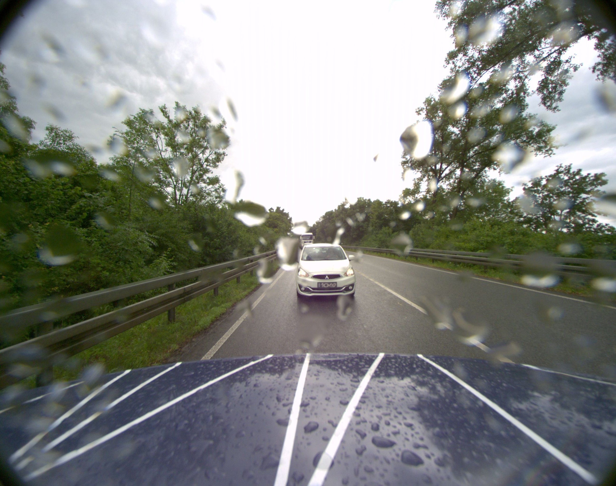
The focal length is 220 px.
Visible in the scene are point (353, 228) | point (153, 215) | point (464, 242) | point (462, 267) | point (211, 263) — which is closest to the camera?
point (153, 215)

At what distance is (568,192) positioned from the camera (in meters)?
29.0

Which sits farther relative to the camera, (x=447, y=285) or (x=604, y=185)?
(x=604, y=185)

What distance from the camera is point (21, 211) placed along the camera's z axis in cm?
515

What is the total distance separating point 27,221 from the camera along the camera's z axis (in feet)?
16.0

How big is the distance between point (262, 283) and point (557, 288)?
999cm

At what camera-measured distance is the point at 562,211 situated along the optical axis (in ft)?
88.9

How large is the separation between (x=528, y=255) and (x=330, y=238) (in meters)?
66.2

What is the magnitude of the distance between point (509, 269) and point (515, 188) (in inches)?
1628

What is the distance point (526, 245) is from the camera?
32.6 ft

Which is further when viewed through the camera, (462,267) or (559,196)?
(559,196)

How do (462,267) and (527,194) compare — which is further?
(527,194)

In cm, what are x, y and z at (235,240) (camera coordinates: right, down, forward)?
(-418, -27, 1223)

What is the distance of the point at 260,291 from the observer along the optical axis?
753 cm

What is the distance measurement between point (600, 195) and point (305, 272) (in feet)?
125

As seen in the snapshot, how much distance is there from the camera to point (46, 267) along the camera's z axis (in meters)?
4.31

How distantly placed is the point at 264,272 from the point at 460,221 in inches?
1416

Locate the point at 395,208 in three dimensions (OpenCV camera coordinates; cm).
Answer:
(1354, -570, 3384)

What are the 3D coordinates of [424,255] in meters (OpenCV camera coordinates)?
(7.35, 0.68, 13.85)

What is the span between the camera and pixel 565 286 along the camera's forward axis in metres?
7.76

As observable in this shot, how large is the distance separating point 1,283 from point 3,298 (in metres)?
0.28

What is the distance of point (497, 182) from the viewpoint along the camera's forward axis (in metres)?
30.5

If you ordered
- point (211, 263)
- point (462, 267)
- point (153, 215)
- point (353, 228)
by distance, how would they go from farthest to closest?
point (353, 228)
point (462, 267)
point (211, 263)
point (153, 215)
